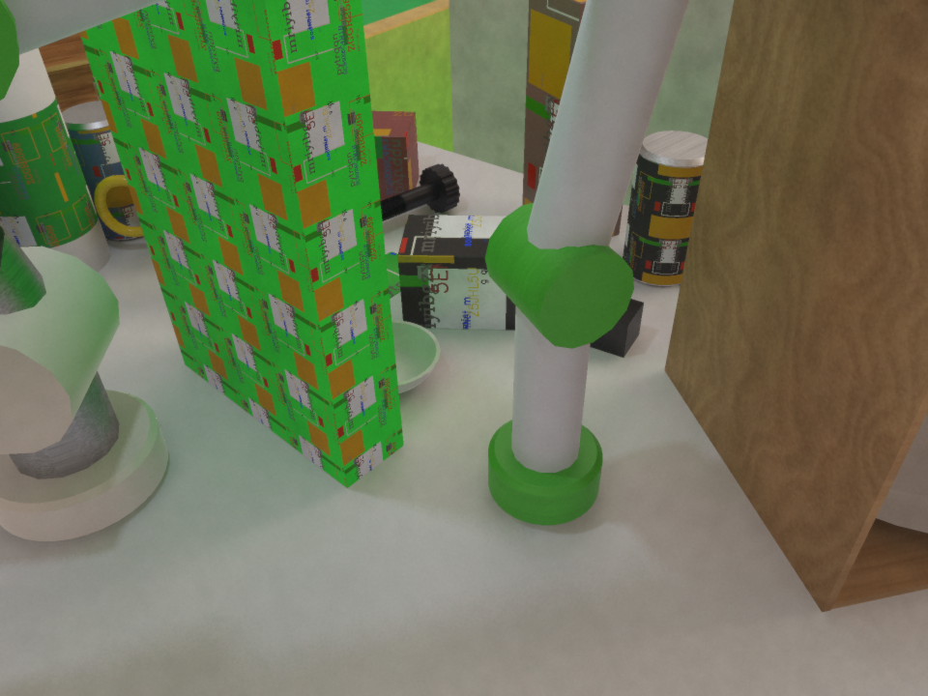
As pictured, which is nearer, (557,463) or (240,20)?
(240,20)

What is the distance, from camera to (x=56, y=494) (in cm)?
45.9

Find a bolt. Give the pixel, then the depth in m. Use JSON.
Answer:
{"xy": [429, 192], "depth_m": 0.773}

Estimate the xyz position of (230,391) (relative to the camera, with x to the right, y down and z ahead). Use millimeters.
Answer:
(-173, 33, 567)

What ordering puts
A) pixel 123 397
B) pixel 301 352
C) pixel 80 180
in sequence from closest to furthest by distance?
pixel 301 352 → pixel 123 397 → pixel 80 180

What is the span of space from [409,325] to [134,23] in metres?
0.285

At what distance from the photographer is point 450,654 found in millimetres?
411

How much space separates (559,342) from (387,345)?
0.422 feet

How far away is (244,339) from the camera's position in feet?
1.649

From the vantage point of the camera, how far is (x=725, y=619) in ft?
1.393

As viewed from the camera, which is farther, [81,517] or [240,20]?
[81,517]

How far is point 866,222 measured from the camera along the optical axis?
34.7 cm

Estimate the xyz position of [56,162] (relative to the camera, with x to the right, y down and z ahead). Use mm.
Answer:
(-348, -158, 652)

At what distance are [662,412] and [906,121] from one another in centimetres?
28.2

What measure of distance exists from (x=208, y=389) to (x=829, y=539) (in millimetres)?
436

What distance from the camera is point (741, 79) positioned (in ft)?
1.410

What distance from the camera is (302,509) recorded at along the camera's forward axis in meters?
0.491

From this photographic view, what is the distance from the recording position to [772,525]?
18.34 inches
